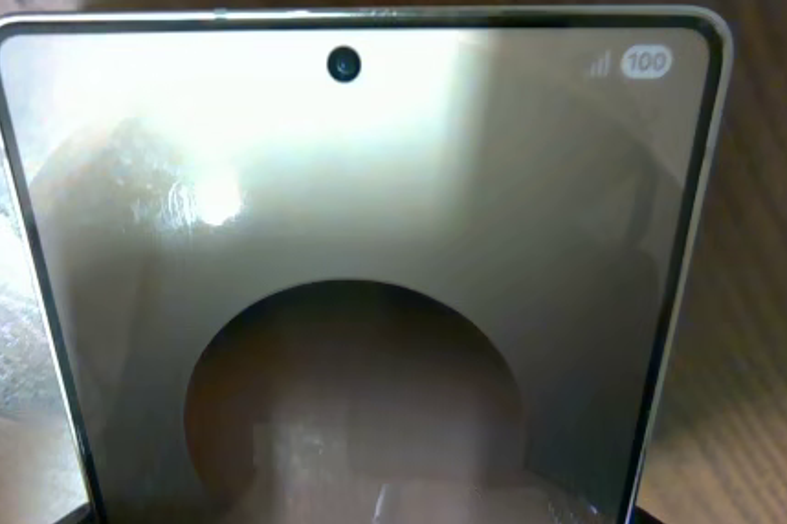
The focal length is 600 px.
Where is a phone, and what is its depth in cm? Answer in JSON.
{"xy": [360, 202], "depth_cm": 7.1}
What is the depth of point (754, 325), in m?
0.10
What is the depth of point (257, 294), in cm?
7.6
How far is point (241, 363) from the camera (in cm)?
8.0
